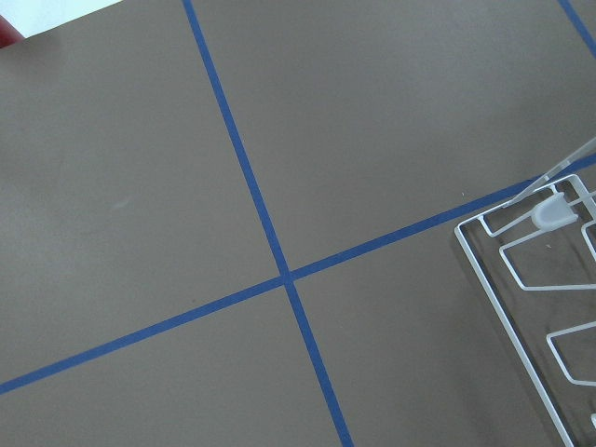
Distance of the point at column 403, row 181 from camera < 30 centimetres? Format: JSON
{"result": false}
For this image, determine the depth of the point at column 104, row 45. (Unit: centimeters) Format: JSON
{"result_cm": 52.4}
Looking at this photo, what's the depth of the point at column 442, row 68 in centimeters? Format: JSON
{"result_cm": 47.8}
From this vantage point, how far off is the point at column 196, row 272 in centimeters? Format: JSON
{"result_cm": 44.9}
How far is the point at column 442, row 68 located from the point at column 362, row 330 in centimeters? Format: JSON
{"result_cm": 29.8}
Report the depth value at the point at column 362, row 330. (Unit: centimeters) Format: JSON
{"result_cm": 42.1}
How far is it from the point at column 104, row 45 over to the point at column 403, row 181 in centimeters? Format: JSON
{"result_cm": 39.3}
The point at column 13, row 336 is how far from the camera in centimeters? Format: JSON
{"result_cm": 45.1}
